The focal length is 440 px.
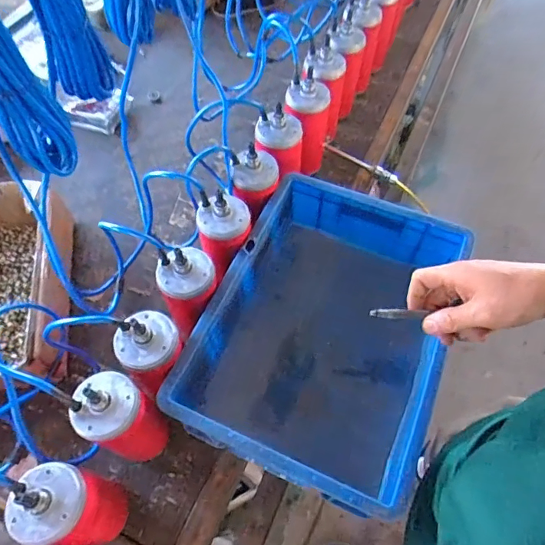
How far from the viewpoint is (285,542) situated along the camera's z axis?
1220 mm

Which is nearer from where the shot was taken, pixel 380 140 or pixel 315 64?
pixel 315 64

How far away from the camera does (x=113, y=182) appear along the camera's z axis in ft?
2.812

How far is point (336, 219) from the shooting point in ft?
2.343

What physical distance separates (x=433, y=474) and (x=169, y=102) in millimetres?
867

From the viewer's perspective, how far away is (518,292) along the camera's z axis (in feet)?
1.376

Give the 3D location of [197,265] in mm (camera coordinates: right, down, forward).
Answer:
(-98, -9, 575)

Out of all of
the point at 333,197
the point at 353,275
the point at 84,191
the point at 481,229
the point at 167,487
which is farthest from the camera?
the point at 481,229

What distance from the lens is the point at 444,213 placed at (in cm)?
188.8

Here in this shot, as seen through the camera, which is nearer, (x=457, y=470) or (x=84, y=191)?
(x=457, y=470)

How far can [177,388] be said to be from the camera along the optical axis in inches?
20.97

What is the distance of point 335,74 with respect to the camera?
0.790 m

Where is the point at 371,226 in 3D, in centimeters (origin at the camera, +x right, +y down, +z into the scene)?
(15.7, -7.3, 69.4)

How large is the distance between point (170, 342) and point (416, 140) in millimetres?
652

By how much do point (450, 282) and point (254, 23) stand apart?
3.149 feet

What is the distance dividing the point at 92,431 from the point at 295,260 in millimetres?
417

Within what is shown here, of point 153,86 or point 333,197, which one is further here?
point 153,86

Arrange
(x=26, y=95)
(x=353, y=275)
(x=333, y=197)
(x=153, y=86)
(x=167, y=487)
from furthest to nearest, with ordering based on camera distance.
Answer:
1. (x=153, y=86)
2. (x=353, y=275)
3. (x=333, y=197)
4. (x=167, y=487)
5. (x=26, y=95)

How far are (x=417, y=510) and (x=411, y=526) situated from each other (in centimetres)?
2.0

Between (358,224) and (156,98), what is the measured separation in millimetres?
573

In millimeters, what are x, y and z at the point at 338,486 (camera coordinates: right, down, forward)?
(70, 228, 469)

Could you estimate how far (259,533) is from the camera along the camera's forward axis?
0.566 m

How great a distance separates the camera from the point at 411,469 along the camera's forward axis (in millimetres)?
478
